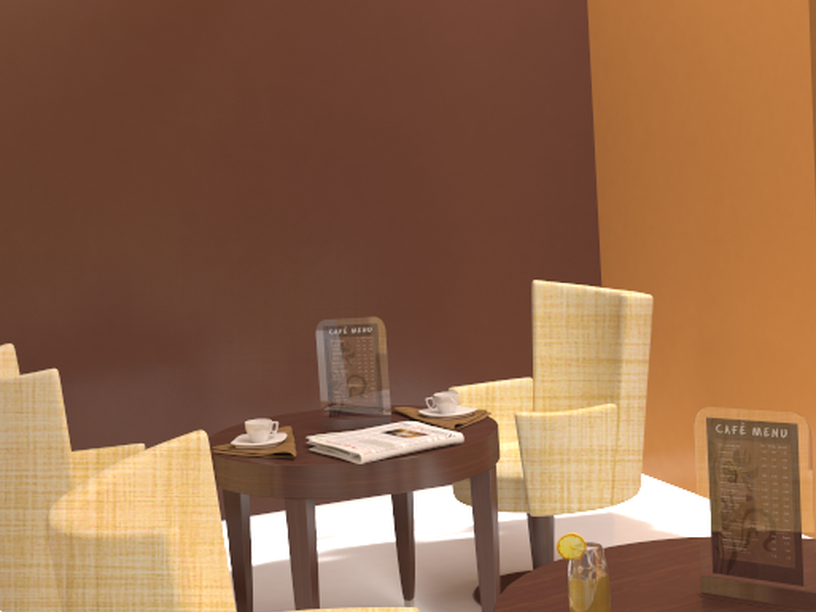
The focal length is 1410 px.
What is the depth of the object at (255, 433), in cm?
406.3
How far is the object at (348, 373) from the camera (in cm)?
422.5
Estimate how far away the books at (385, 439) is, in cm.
394.8
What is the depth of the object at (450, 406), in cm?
431.2
